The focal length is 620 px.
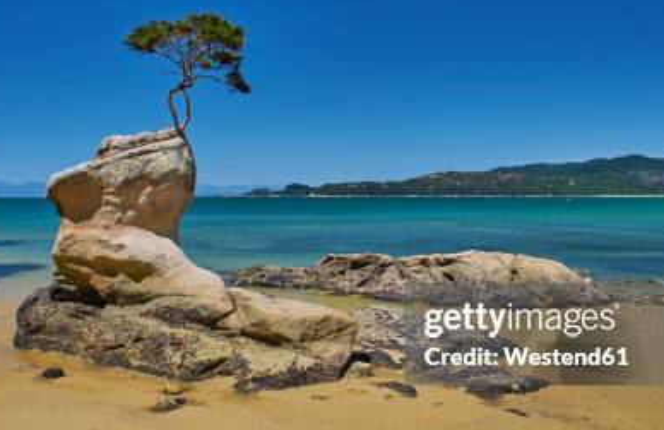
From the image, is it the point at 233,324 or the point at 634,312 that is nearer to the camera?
the point at 233,324

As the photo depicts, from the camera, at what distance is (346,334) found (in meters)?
12.3

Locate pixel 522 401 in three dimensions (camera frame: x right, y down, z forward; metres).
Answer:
(3.21, 3.15, 10.60)

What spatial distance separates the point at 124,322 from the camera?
12648mm

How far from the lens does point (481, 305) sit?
67.8ft

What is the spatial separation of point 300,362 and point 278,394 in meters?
0.92

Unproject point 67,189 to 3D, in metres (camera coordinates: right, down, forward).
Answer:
(-6.03, -0.58, 13.99)

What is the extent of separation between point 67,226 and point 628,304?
58.1ft

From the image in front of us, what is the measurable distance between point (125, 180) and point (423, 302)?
448 inches

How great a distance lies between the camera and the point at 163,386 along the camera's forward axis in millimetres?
10857

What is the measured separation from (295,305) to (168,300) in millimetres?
2758

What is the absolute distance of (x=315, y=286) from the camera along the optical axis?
24.5m

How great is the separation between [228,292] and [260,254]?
25533mm

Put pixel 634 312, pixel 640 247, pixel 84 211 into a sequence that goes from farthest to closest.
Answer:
pixel 640 247
pixel 634 312
pixel 84 211

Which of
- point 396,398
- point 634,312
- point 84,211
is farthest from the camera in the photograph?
point 634,312

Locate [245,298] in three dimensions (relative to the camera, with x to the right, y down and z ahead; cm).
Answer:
(-174, 169, 1243)

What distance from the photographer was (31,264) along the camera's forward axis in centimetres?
3075

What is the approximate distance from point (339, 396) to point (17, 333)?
7.81 metres

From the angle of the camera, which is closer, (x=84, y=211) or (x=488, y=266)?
(x=84, y=211)

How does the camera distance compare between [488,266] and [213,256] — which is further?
[213,256]

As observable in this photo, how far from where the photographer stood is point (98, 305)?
13.8m

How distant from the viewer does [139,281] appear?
13.4 meters

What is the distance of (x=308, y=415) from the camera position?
9.54 metres
